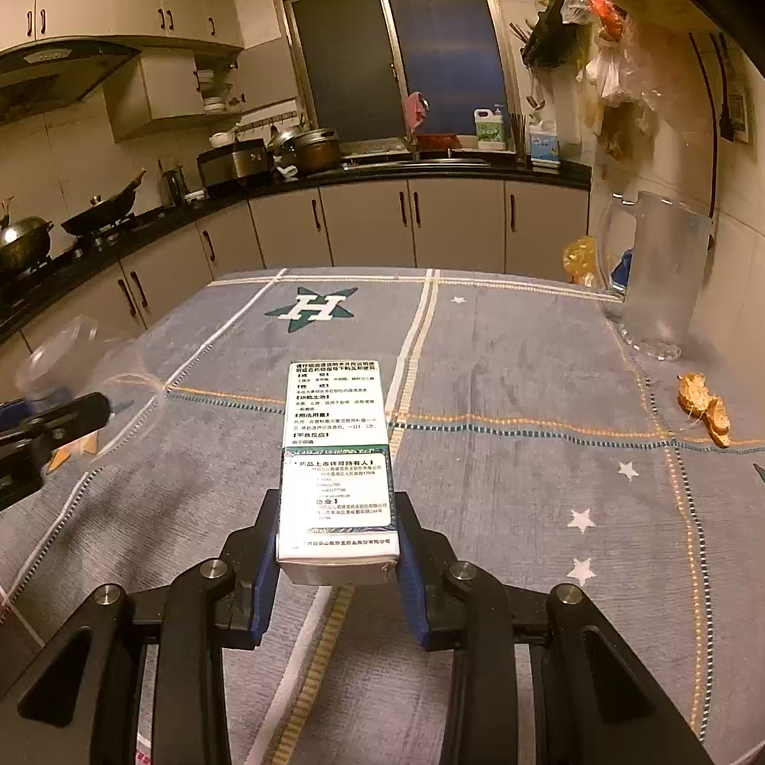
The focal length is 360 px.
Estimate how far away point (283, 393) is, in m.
0.278
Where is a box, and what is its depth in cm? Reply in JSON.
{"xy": [338, 535], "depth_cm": 9.5}
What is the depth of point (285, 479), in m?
0.106
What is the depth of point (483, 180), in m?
1.036
